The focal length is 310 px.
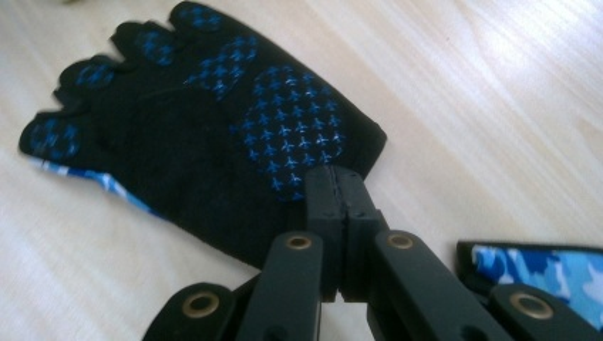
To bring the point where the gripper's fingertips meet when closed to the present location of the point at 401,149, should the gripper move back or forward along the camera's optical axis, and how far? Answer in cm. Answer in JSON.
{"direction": "forward", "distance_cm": 2.0}

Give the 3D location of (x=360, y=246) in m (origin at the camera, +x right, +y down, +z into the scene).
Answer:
(0.015, 0.019, 0.077)

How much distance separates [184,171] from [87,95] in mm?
42

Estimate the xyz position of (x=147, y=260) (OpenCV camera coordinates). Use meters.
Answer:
(-0.054, 0.032, 0.108)

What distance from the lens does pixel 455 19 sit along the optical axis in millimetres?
160

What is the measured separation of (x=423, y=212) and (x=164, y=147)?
9.9 cm

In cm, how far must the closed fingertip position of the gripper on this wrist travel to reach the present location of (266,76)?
4.6

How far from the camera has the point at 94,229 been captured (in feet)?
0.36

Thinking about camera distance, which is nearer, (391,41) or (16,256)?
(16,256)

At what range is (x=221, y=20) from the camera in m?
0.12

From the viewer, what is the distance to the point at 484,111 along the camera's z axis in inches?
5.62

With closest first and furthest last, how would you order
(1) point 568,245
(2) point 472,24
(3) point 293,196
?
1. (3) point 293,196
2. (1) point 568,245
3. (2) point 472,24

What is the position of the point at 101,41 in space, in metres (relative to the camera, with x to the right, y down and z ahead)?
(-0.087, -0.056, 0.134)

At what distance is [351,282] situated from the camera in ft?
0.26

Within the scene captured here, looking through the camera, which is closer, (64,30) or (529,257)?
(529,257)

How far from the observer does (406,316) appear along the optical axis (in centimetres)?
5.4

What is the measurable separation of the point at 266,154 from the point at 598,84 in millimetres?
174

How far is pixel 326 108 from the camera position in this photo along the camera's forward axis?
0.356ft

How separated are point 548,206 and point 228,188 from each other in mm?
133

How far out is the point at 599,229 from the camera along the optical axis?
129mm

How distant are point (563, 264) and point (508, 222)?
0.02 m

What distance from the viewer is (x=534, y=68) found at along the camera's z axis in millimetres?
154

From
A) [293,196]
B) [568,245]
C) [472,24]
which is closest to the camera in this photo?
[293,196]

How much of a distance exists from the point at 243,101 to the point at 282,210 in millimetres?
41

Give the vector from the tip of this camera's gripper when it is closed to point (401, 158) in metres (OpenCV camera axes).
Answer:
(0.034, -0.012, 0.018)

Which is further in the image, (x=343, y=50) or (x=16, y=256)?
(x=343, y=50)

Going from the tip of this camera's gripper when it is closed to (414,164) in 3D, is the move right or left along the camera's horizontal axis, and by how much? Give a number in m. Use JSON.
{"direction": "right", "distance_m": 0.039}
